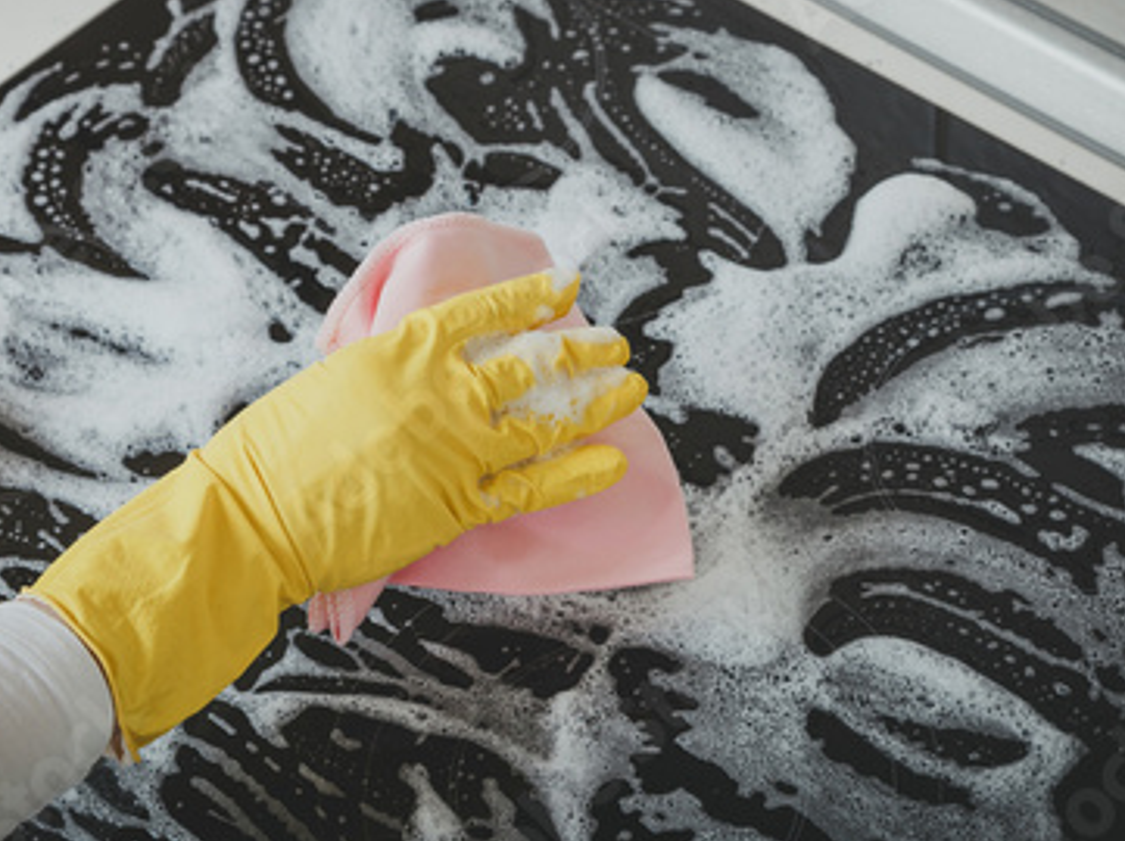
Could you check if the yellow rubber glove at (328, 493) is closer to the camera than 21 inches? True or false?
false
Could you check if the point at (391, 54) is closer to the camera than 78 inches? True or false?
true
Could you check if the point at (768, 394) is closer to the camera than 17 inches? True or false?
false
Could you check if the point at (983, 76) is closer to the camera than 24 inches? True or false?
false
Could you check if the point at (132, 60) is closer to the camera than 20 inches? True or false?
false
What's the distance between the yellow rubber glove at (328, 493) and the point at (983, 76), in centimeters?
The distance is about 37.9 centimeters.
